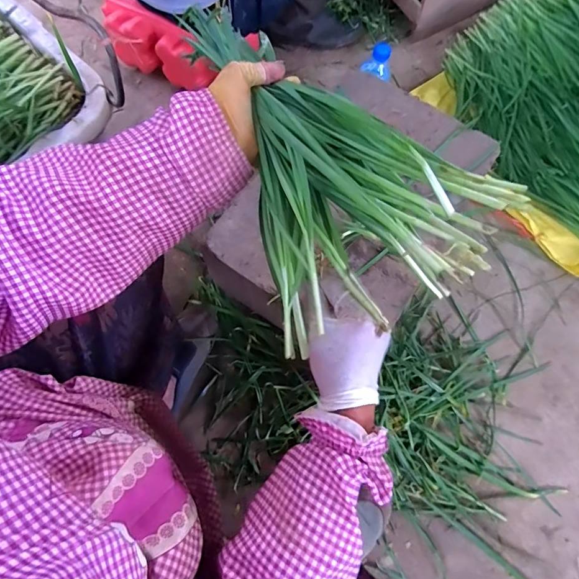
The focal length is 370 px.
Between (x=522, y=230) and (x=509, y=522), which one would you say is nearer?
(x=509, y=522)

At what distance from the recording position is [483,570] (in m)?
0.624

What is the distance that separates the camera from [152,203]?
301mm

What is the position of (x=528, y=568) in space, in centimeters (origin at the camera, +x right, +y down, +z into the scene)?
(37.9, 44.1, 63.2)

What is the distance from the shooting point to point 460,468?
661mm

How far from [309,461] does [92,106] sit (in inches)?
17.37

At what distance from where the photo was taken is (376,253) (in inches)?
21.49

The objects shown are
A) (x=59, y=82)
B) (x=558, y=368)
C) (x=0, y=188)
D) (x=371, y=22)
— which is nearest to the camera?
(x=0, y=188)

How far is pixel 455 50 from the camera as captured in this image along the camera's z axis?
91.4 cm

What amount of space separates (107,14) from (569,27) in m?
1.023

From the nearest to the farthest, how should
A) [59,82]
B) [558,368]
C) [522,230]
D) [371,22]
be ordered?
[59,82], [558,368], [522,230], [371,22]

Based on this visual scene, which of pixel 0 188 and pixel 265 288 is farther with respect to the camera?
pixel 265 288

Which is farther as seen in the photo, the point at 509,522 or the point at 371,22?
the point at 371,22

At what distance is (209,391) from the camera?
68.0 centimetres

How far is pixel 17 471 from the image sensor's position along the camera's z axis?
0.220m

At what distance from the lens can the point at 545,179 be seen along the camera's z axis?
79.8 centimetres

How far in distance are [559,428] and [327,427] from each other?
0.607 meters

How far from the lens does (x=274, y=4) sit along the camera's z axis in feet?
2.319

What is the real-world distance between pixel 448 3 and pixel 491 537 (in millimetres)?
1151

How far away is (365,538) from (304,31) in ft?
3.564

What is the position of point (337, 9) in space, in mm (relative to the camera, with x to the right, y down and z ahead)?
(123, -726, 933)

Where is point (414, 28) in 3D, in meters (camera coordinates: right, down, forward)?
(0.315, -0.663, 0.924)

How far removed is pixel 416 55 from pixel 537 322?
0.709 metres
